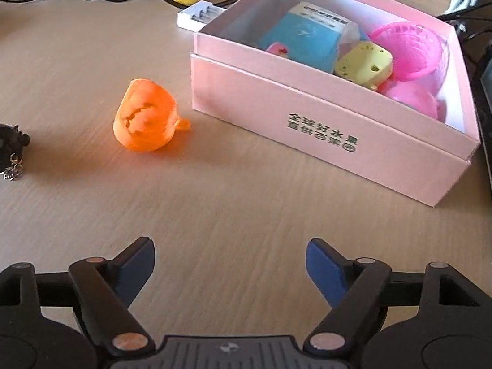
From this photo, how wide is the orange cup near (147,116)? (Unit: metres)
Maybe 0.048 metres.
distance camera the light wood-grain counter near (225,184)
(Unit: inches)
8.5 inches or so.
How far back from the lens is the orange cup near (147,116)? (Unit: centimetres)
The camera is 20.8 centimetres from the orange cup near (147,116).
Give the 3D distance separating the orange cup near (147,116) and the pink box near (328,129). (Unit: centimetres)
Somewhere around 11.8 centimetres.
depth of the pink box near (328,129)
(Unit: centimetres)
I'd say 20.6 centimetres.
